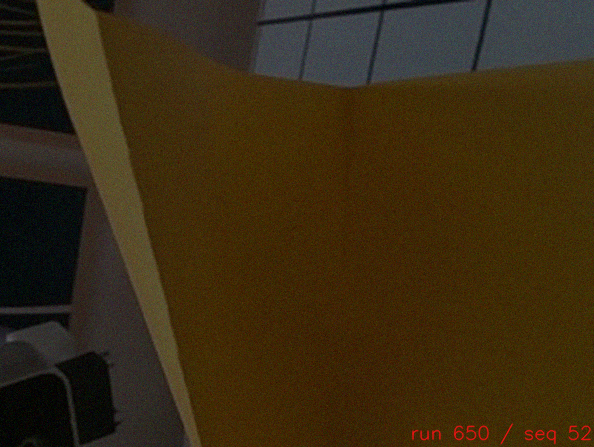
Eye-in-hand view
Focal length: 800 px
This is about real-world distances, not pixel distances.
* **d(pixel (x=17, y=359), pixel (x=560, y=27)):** 25.0 cm
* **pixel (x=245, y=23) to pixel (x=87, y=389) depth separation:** 49.3 cm
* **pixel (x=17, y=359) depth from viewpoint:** 19.1 cm
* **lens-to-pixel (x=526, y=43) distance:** 35.1 cm
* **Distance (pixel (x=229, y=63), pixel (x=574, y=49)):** 40.5 cm
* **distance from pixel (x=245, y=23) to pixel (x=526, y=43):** 37.9 cm
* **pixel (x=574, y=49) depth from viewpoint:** 32.4 cm
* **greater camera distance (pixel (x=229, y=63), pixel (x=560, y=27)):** pixel (x=229, y=63)
